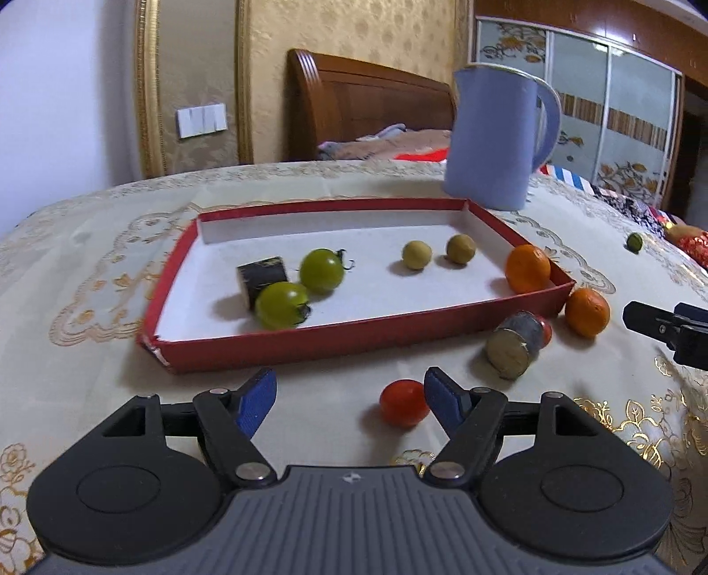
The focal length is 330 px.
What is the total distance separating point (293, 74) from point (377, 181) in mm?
919

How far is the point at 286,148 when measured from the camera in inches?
48.77

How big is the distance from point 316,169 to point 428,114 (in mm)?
1783

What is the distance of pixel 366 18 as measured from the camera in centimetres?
128.9

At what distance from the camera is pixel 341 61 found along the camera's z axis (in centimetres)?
122.5

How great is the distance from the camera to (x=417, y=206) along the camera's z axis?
1.218ft

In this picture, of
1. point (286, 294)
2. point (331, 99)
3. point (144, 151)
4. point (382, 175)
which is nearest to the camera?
point (286, 294)

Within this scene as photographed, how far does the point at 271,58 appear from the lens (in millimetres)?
991

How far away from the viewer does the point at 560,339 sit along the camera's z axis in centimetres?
22.6

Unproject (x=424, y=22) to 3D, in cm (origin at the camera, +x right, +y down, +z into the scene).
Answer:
(51.7, -192.5, 171.6)

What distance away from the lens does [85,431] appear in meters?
0.137

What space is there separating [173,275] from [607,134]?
12.628 ft

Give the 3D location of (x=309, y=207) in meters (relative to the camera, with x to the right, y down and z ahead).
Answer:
(-0.044, -0.092, 0.343)

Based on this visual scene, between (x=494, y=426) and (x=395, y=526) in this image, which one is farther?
(x=494, y=426)

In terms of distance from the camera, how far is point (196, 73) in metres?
0.756

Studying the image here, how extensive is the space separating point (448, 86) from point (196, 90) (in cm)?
220.0

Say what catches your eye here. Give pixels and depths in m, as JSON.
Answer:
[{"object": "red tomato", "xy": [404, 401], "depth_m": 0.160}, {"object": "orange", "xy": [527, 269], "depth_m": 0.259}, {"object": "red tray", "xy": [354, 340], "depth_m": 0.200}]

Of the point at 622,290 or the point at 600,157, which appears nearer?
the point at 622,290
